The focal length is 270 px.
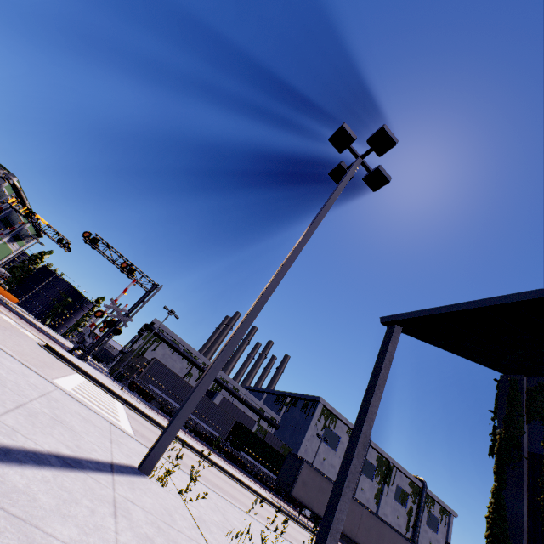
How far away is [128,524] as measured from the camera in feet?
7.27

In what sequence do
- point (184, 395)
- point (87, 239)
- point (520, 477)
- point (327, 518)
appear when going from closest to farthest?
point (327, 518) < point (520, 477) < point (87, 239) < point (184, 395)

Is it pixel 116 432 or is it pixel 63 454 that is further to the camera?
pixel 116 432

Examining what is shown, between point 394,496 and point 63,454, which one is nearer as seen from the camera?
point 63,454

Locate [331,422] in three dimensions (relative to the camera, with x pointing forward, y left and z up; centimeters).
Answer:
(4859, -1055, -2695)

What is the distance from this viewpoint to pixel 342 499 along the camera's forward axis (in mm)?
4965

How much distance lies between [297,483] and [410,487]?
46.8 meters

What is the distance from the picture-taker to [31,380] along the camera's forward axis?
4570 mm

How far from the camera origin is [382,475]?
50781 mm

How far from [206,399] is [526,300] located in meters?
33.2

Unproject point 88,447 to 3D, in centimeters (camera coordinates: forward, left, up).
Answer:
(332, 224, -215)

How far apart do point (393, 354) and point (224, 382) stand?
162ft

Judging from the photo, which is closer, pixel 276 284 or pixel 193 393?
pixel 193 393

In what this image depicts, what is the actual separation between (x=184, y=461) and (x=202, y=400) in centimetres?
2331

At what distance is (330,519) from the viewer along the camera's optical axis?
4816 millimetres

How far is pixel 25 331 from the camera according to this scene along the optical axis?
666 inches

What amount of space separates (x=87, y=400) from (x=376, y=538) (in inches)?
1162

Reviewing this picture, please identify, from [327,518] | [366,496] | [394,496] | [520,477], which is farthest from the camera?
[394,496]

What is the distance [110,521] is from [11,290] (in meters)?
104

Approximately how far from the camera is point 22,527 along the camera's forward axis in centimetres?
142

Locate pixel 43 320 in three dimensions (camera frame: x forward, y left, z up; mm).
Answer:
(76250, 63979, -13463)

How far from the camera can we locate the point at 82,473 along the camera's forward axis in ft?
8.21

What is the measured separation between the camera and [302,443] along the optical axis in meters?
44.3
